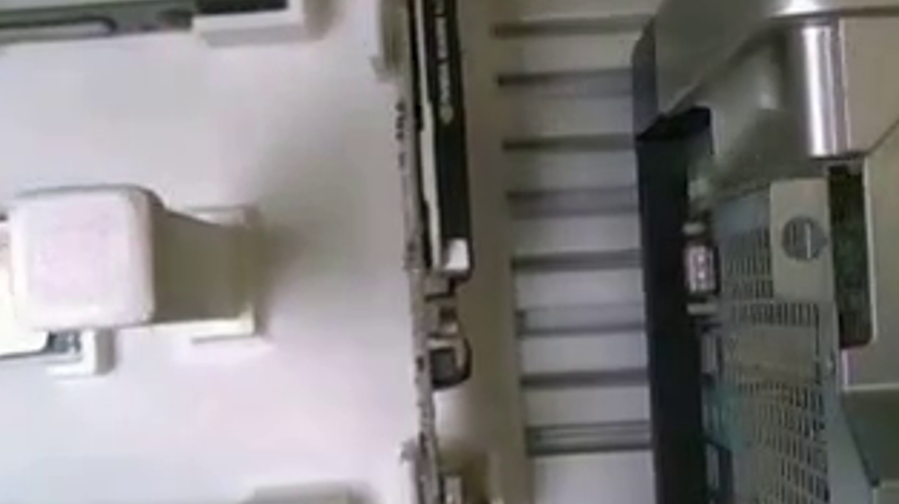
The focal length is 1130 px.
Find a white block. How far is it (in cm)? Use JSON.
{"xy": [84, 273], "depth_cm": 22.5}
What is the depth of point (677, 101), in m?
0.304
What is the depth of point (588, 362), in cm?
38.0
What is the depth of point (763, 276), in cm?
27.5
